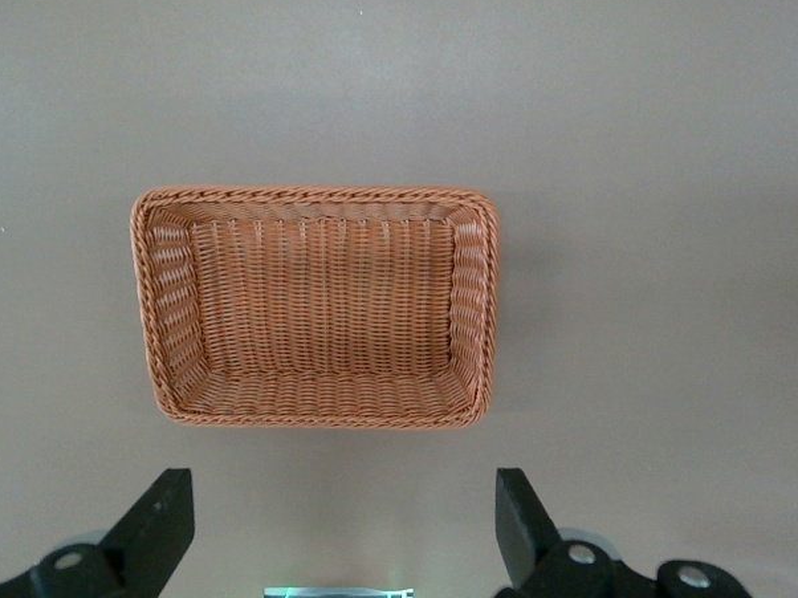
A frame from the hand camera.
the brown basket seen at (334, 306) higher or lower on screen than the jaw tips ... higher
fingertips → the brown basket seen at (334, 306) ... 39.2 cm
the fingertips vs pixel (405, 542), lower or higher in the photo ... higher
